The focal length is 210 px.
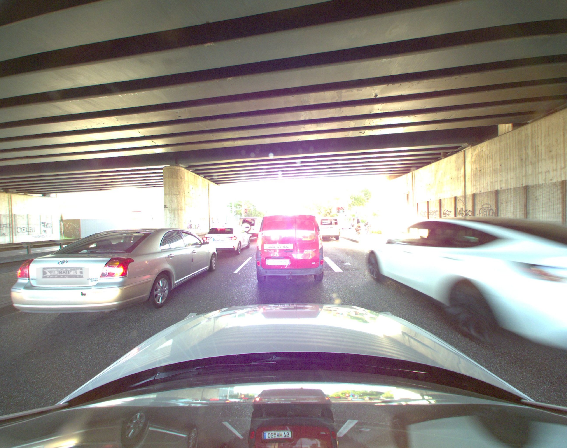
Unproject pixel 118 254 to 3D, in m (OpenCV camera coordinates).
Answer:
(-2.64, 0.49, 3.30)

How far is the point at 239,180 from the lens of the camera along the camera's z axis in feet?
61.3

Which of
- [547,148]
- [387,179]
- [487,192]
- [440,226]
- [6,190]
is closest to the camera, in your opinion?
[440,226]

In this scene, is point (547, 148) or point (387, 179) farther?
point (387, 179)

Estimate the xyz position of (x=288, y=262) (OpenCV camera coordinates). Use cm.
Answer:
(2, 95, 516)

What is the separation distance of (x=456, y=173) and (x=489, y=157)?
1.85 metres

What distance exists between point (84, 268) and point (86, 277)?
130 millimetres

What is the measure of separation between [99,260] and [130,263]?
0.38 m

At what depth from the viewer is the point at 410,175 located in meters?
14.8

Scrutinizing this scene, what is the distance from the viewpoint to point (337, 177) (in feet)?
60.1

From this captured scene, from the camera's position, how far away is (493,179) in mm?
8799

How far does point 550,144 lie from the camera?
6847 millimetres

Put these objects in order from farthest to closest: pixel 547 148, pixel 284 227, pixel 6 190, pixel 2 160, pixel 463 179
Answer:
pixel 6 190 → pixel 2 160 → pixel 463 179 → pixel 547 148 → pixel 284 227

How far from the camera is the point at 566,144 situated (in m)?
6.48

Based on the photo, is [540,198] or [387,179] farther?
[387,179]

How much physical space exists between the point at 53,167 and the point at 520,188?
25743 mm

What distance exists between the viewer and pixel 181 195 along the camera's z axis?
41.5 feet

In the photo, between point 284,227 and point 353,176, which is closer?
point 284,227

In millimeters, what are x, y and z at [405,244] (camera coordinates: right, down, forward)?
(2467, 438, 4438)

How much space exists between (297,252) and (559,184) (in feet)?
28.1

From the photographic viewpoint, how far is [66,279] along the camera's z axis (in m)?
3.02

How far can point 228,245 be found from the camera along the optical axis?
9874 millimetres

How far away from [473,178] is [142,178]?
21.4 meters
